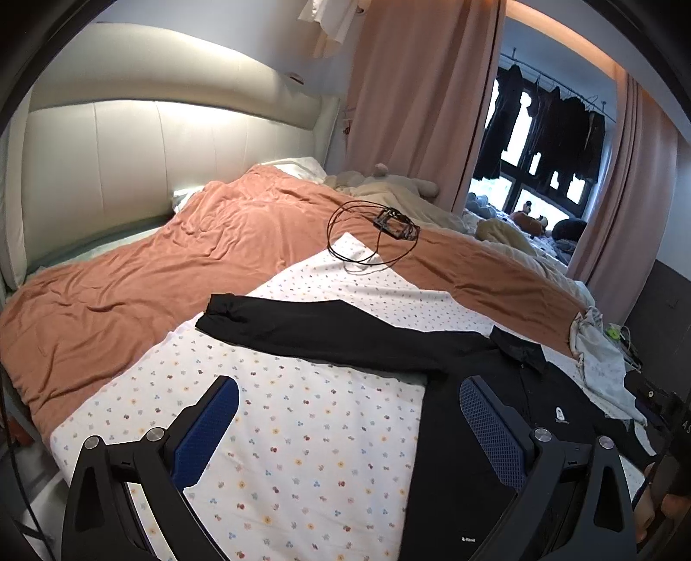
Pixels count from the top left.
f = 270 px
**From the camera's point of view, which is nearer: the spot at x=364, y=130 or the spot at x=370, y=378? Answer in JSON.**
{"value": "spot at x=370, y=378"}

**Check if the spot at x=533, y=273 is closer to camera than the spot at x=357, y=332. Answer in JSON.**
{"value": false}

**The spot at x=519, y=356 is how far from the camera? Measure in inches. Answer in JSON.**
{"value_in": 22.1}

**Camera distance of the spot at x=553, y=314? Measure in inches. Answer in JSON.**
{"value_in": 30.4}

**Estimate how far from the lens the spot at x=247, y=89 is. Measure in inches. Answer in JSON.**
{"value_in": 29.5}

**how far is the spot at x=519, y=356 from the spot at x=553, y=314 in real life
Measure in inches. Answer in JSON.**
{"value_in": 15.8}

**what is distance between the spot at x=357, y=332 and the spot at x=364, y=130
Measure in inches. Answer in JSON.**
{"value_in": 57.4}

